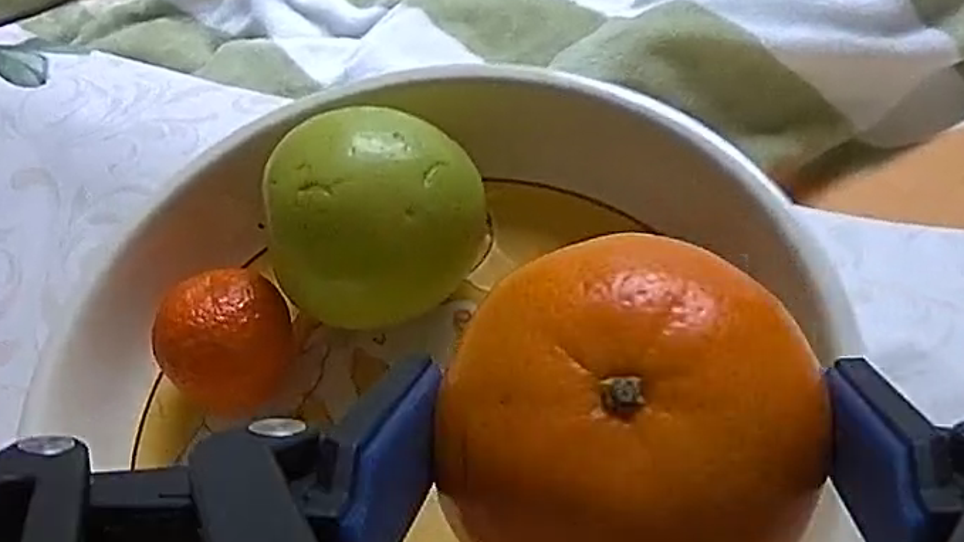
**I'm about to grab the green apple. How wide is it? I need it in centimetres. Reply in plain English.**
Roughly 5.1 centimeters.

